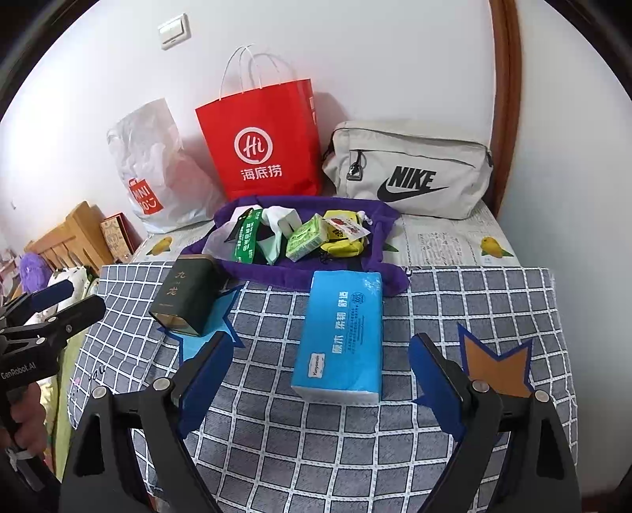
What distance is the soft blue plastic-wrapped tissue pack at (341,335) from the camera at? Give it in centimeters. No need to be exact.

Around 25 cm.

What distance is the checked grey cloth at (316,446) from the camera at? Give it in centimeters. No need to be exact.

Around 22 cm.

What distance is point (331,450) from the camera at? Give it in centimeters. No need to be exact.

Around 21 cm.

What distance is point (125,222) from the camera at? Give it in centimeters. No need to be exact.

Around 72 cm.

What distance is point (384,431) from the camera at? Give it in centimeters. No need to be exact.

Around 21 cm.

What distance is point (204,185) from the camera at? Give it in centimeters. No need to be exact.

Around 51 cm.

